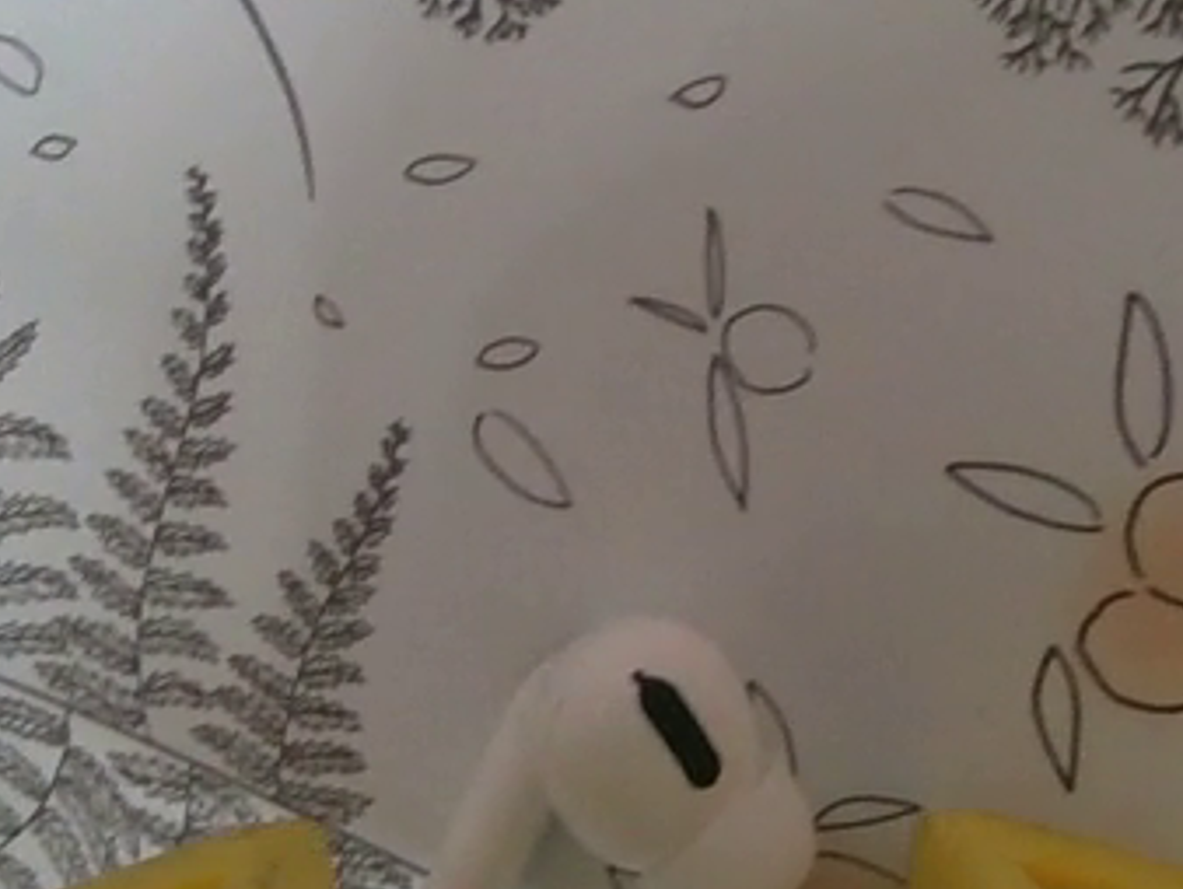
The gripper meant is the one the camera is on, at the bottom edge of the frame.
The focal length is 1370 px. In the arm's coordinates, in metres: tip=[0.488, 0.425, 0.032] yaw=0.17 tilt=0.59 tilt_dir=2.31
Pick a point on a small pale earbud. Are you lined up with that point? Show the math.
Small pale earbud: at (638, 743)
Spot straight below the gripper: (635, 867)
Error right in the picture ≈ 0.002 m
Error up in the picture ≈ 0.009 m
Picture right, in the arm's axes = (cos(yaw), sin(yaw)) = (cos(0.17), sin(0.17)) = (0.986, 0.169)
Picture up, in the arm's axes = (-sin(yaw), cos(yaw)) = (-0.169, 0.986)
Move = error right × picture right + error up × picture up = 0.002 × (0.986, 0.169) + 0.009 × (-0.169, 0.986) = (0.000, 0.009) m
Target = tip + move = (0.488, 0.425) + (0.000, 0.009) = (0.488, 0.434) m
Length of the move = √(0.000² + 0.009²) = 0.009 m
Lined up (within 0.02 m)? 0.009 < 0.02, so yes
